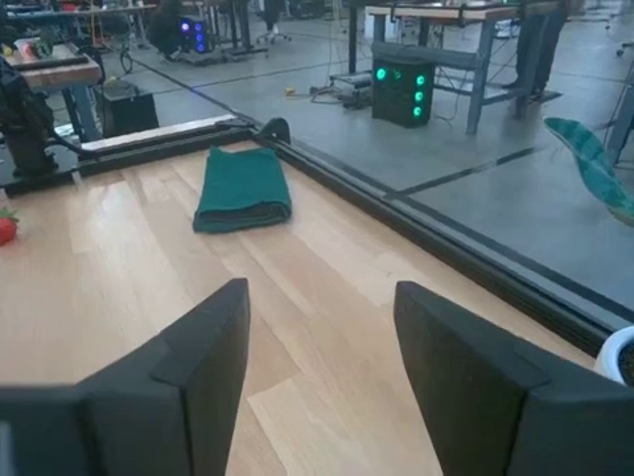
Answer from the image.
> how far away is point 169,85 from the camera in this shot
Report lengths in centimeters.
Maybe 405.0 centimeters.
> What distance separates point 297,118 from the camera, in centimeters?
Estimated at 362.5 centimeters.
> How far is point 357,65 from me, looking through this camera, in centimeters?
384.8 centimeters from the camera.
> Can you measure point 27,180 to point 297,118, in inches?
Around 124.7 inches.
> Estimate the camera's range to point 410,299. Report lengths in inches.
Somewhere near 3.8 inches.
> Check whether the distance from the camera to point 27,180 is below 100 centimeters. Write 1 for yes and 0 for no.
1
